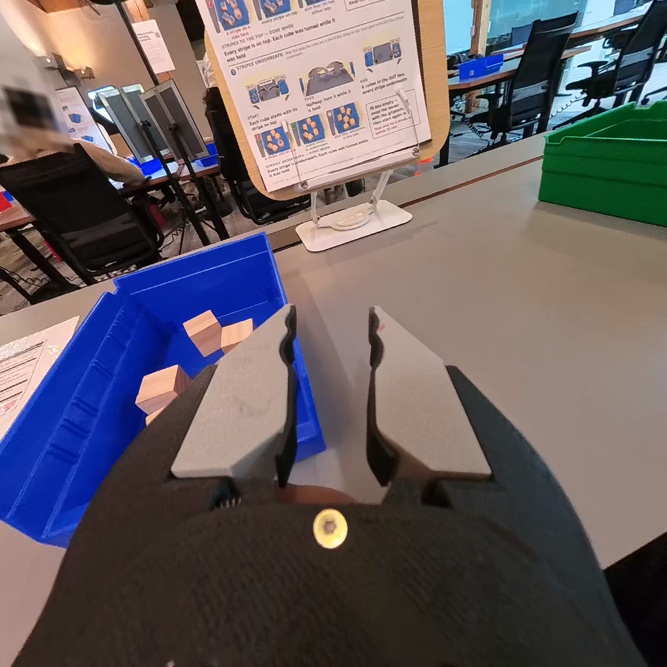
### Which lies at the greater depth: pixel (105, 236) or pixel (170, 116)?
Pixel (105, 236)

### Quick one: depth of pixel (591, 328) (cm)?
28.5 cm

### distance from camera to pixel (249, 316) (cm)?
42.4 cm

